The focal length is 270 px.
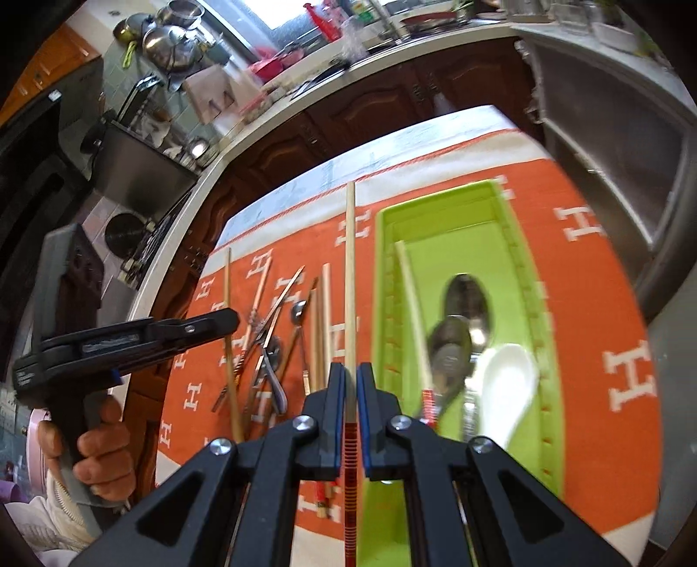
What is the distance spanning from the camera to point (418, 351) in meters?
0.204

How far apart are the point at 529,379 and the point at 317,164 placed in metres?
0.904

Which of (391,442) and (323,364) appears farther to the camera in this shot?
(323,364)

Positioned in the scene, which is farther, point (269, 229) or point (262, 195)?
point (262, 195)

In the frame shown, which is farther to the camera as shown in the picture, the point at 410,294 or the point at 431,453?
the point at 410,294

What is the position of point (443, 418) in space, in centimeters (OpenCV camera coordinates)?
(6.8, 8.6, 17.2)

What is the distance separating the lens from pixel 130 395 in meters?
0.412

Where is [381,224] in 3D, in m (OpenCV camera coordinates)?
(0.029, -0.070, 0.239)

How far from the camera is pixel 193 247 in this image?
66.1cm

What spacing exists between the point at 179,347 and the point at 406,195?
0.968ft

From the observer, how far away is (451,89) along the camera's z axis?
57.1 cm

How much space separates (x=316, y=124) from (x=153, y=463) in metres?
1.049

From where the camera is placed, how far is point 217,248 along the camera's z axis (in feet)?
1.844

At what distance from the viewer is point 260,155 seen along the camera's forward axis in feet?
2.648

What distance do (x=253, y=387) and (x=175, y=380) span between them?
244 mm

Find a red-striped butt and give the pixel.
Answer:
(350, 465)

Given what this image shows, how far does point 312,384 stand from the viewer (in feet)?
0.790

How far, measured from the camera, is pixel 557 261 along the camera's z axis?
177 mm

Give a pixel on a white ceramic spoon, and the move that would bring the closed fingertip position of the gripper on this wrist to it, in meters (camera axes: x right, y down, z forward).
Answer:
(506, 384), offset (0.105, 0.020, 0.023)
